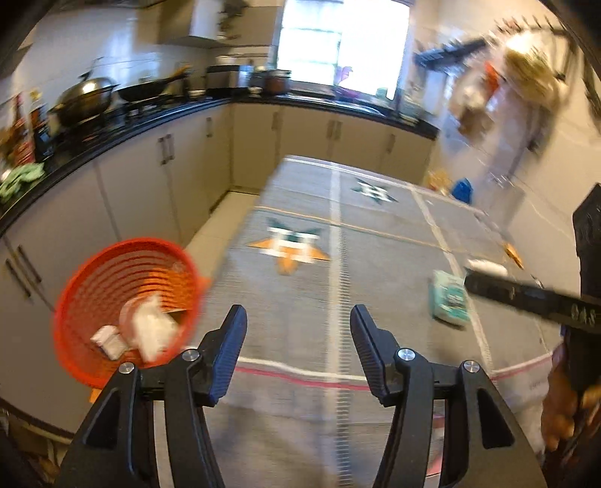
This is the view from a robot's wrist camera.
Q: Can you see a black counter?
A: Yes.
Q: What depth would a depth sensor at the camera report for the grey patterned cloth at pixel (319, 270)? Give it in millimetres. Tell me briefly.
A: In camera coordinates, the grey patterned cloth at pixel (319, 270) has a depth of 279 mm.
